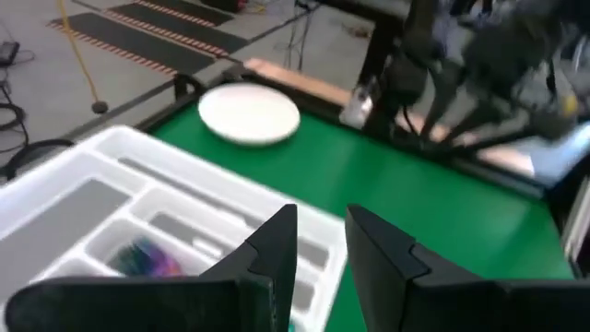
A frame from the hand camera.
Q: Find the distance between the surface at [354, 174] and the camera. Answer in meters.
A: About 0.545 meters
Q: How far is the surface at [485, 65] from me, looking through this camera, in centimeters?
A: About 26.6 centimeters
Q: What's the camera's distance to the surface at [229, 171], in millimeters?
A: About 500 millimeters
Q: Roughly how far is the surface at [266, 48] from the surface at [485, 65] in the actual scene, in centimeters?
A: About 298.5 centimeters
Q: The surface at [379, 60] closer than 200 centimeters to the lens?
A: Yes
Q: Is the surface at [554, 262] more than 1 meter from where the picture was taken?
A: No
